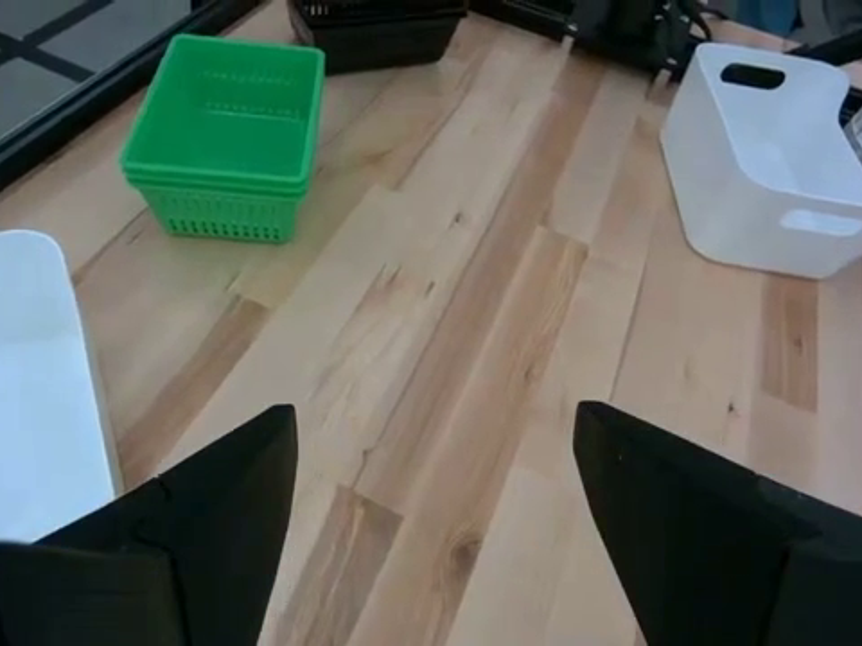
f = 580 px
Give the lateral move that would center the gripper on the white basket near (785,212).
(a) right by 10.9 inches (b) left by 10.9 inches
a

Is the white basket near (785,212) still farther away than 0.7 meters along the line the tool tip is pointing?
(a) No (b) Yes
a

